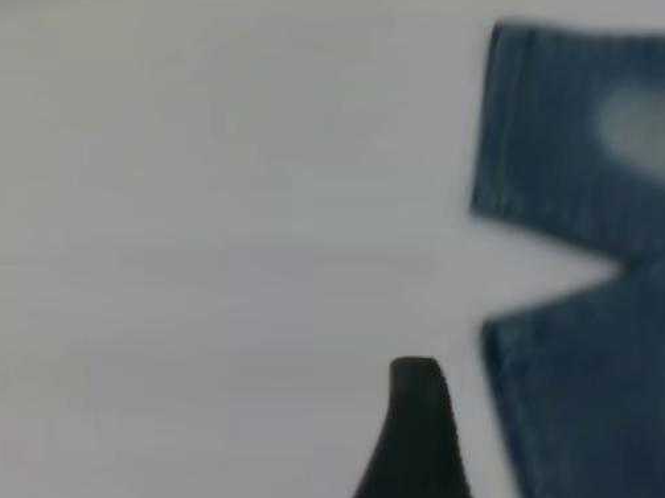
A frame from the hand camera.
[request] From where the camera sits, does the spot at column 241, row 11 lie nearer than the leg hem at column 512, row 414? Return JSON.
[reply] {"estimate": false}
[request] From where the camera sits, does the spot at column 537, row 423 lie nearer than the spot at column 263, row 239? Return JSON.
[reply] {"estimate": true}
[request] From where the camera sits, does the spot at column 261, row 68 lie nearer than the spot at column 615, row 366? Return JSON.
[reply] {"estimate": false}
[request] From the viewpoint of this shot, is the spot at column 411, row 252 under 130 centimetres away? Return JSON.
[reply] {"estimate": true}
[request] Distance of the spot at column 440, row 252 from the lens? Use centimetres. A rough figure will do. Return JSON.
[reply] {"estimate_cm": 54}
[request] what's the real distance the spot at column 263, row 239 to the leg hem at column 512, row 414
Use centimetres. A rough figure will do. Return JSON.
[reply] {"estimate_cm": 19}
